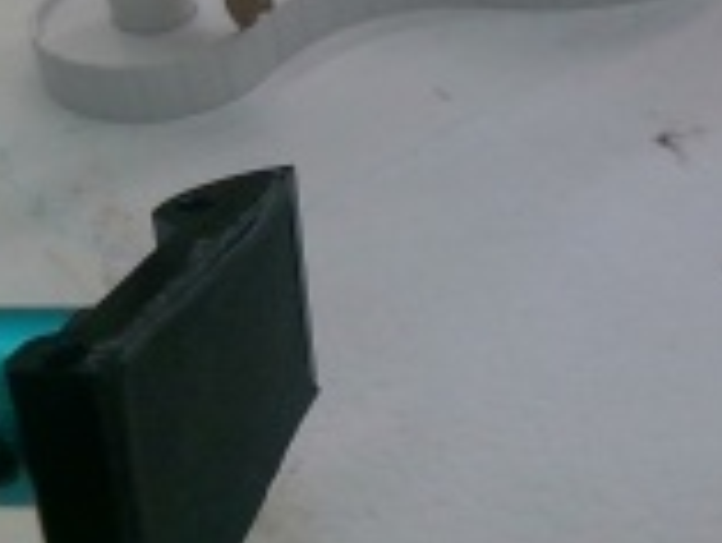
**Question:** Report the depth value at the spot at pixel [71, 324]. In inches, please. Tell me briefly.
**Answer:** 3.3 inches, roughly.

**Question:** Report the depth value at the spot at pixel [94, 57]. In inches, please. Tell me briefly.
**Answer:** 10.0 inches, roughly.

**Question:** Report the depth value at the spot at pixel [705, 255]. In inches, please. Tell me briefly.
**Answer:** 8.0 inches, roughly.

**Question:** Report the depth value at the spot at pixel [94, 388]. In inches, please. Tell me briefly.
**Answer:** 2.9 inches, roughly.

